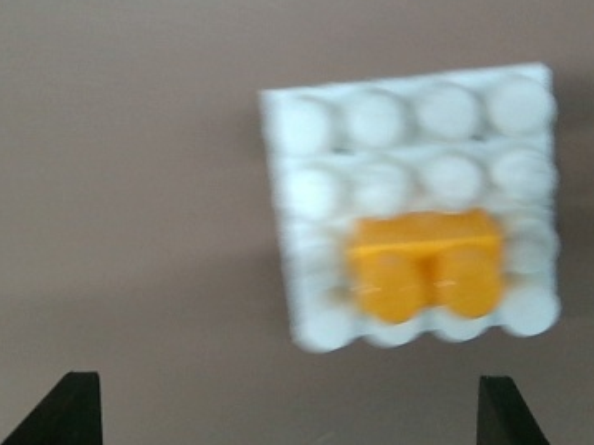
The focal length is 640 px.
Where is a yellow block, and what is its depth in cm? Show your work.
Pixel: (417, 260)
Edge pixels: (351, 272), (502, 260)
Span in pixels = √((502 − 351)² + (272 − 260)²) = 151 px
True span ≈ 6.4 cm
Depth = focal length × true span ÷ span in pixels = 640 × 6.4 ÷ 151 = 27.1 cm
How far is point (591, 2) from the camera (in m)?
0.288
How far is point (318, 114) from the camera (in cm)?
28.9
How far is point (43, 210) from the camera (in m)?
0.324
